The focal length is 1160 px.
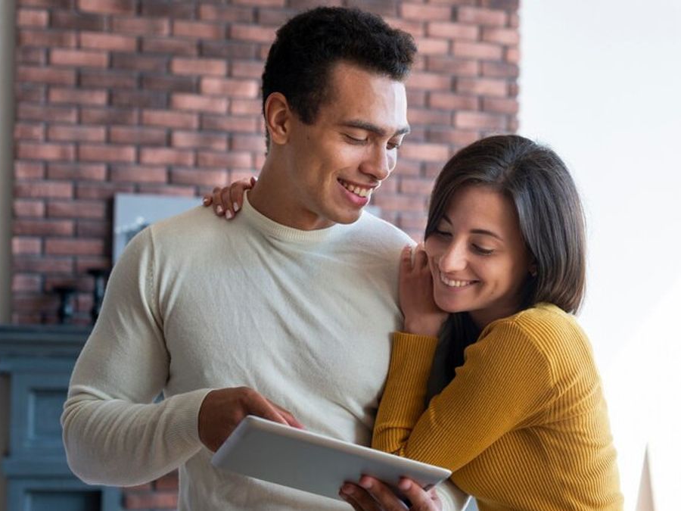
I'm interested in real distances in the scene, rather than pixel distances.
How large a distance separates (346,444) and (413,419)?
39 cm

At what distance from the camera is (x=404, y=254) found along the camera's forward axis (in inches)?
78.8

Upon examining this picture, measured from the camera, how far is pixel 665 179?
18.0 feet

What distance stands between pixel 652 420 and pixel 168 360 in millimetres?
3939

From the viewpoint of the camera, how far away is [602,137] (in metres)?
5.40

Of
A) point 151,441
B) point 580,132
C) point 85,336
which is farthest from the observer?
point 580,132

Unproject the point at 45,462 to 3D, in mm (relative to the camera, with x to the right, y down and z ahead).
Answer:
(-1145, 804, 4533)

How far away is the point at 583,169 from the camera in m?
5.36

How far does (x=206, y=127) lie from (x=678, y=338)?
2.42m

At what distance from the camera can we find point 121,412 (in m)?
1.78

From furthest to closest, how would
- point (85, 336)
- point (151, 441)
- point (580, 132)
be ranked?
point (580, 132), point (85, 336), point (151, 441)

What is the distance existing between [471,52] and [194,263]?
11.2 ft

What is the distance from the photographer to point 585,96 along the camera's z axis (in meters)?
5.38

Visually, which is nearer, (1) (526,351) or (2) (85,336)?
(1) (526,351)

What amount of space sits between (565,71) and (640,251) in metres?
0.92

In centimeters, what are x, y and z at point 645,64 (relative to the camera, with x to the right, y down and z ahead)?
(145, -91, 546)

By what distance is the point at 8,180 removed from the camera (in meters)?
4.80

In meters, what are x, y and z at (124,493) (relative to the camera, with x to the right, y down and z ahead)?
(-0.86, 0.95, 4.67)

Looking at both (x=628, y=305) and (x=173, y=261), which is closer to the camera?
(x=173, y=261)

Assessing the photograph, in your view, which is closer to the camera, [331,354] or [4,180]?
[331,354]

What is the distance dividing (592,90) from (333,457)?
4169mm

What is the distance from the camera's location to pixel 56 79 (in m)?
4.71

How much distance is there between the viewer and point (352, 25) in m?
1.92
